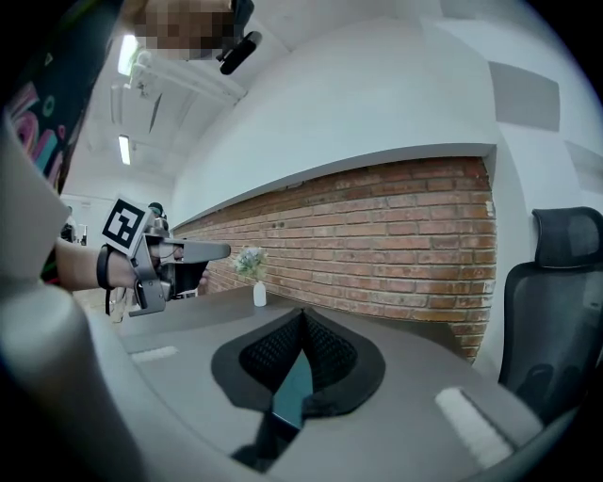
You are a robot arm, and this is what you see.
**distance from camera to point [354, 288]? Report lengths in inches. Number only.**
23.6

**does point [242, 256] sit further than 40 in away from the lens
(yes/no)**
No.

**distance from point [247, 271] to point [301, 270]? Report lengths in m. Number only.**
0.289

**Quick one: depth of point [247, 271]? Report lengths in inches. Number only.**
26.9

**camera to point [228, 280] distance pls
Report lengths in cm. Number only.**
121.2

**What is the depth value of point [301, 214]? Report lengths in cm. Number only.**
78.1

